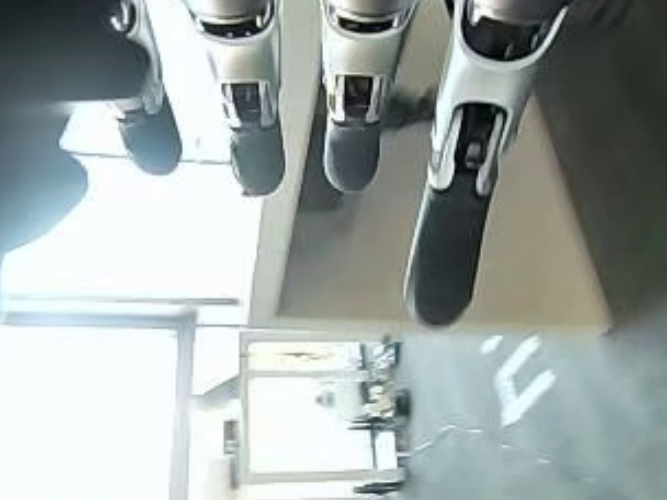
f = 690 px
Depth check: which is nearer the camera, the point at (444, 205) or the point at (632, 481)?
The point at (444, 205)
i need the depth for the point at (496, 12)
In centimeters, please.
10.5 centimetres
Checking: how far is the point at (145, 134) from my camera right now in centimeters?
17.5 centimetres
camera distance: the point at (7, 180) less than the point at (385, 36)?
Yes
Are the camera and the point at (654, 422) separated by more than 250 centimetres?
No
Tell me how far it is between the point at (145, 134) and the point at (385, 36). In centimeters, please.
6.6 centimetres
How far is the point at (444, 205) away from the point at (632, 481) in centimeters?
136.2 centimetres
